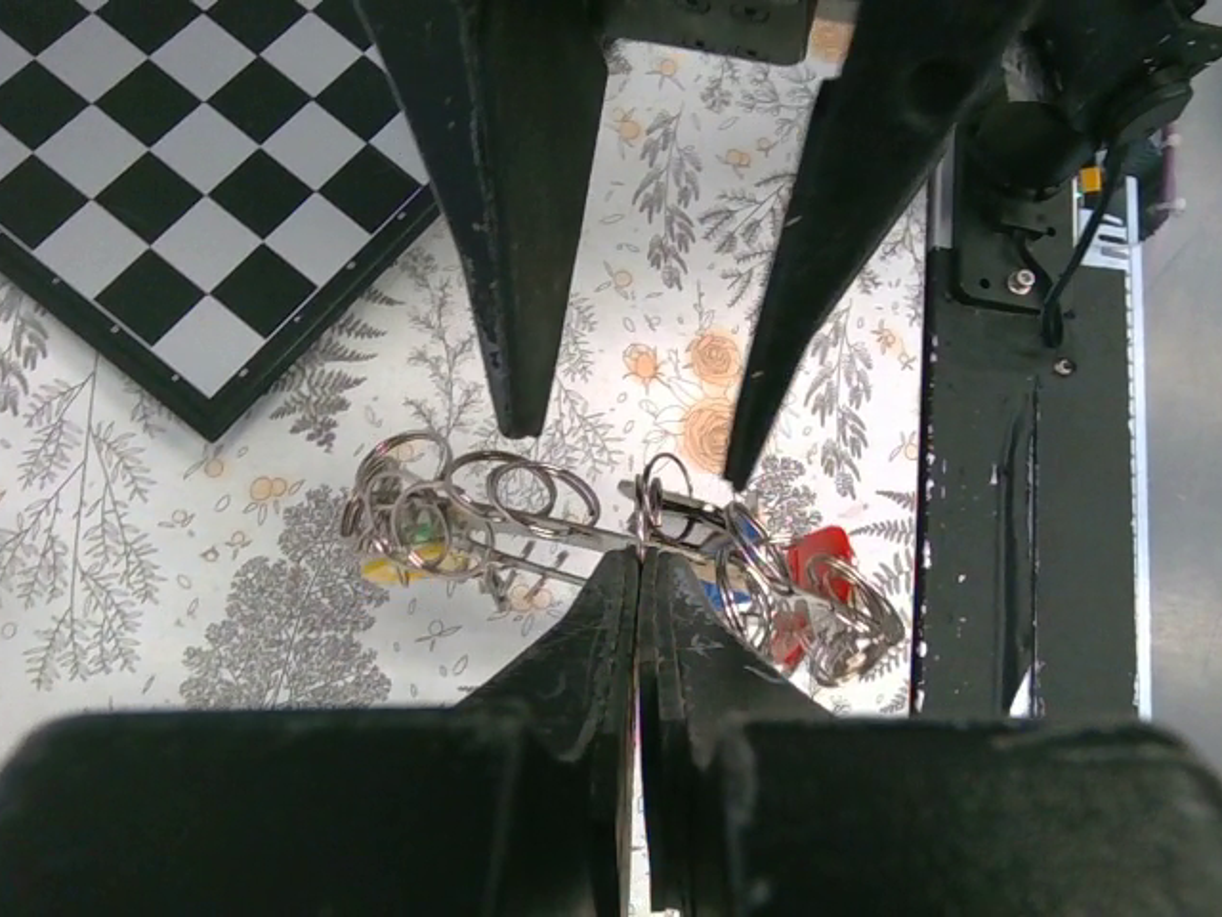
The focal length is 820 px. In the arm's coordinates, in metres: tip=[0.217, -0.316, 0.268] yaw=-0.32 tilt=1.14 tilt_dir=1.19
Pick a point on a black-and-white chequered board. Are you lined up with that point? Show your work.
Black-and-white chequered board: pixel (155, 148)
Where the gripper would land if it went straight down: (585, 644)
Offset right in the image ≈ -0.214 m
Offset up in the image ≈ 0.228 m
Image right, in the arm's axes = (cos(yaw), sin(yaw)) = (cos(-0.32), sin(-0.32)) = (0.949, -0.315)
Image up, in the arm's axes = (-sin(yaw), cos(yaw)) = (0.315, 0.949)
Move = offset right * image right + offset up * image up = -0.214 * (0.949, -0.315) + 0.228 * (0.315, 0.949) = (-0.131, 0.284) m
Target = tip + move = (0.217, -0.316) + (-0.131, 0.284) = (0.086, -0.032) m
Distance to move = sqrt((-0.131)^2 + 0.284^2) = 0.313 m
Lined up (within 0.02 m)? 0.313 >= 0.02, so no
